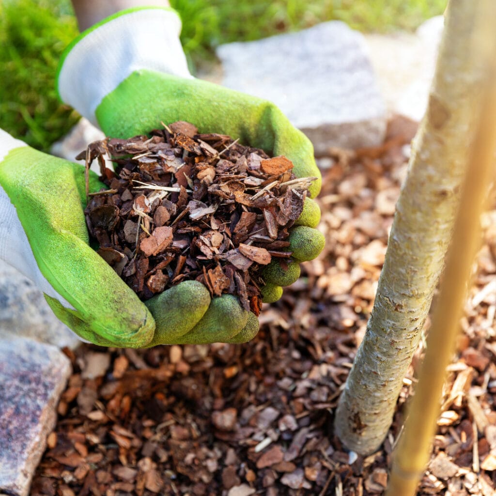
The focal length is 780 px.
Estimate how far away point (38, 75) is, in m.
0.77
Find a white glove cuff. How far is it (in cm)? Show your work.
Position in the image: (120, 56)
Edge pixels: (58, 90), (180, 22)
Span in pixels = sqrt((180 - 58)^2 + (90 - 22)^2) = 140 px
Physical span ≈ 10.1 cm
Distance = focal length * physical span / span in pixels = 780 * 10.1 / 140 = 56.3 cm
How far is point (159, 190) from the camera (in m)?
0.48
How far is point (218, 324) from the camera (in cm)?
43.7
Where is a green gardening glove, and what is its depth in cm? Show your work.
Position in the image: (172, 98)
Edge pixels: (107, 18), (288, 284)
Span in pixels = sqrt((288 - 107)^2 + (284 - 18)^2) = 322 px
Physical span ≈ 21.9 cm
Distance = focal length * physical span / span in pixels = 780 * 21.9 / 322 = 53.0 cm
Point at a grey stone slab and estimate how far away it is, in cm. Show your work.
Position in the image: (313, 83)
Edge pixels: (220, 46), (385, 117)
Span in pixels = sqrt((385 - 220)^2 + (117 - 46)^2) = 180 px
Physical span ≈ 17.8 cm
Distance = focal length * physical span / span in pixels = 780 * 17.8 / 180 = 77.1 cm
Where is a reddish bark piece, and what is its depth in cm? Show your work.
Position in the image: (157, 241)
Edge pixels: (143, 252), (171, 229)
Span in pixels = sqrt((171 - 143)^2 + (252 - 229)^2) = 36 px
Physical span ≈ 2.2 cm
Distance = focal length * physical span / span in pixels = 780 * 2.2 / 36 = 47.7 cm
